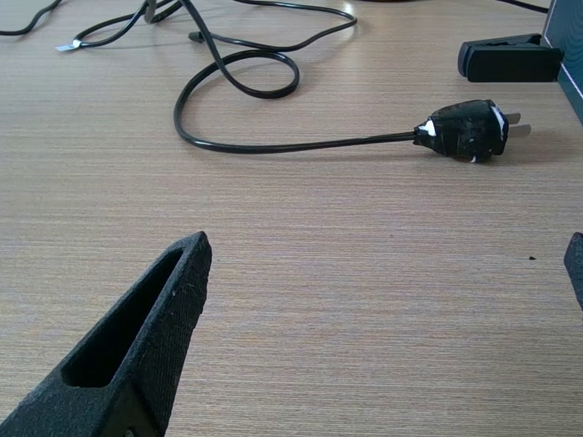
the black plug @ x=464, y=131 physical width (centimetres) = 3
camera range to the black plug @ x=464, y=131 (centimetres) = 22
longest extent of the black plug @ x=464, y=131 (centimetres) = 6
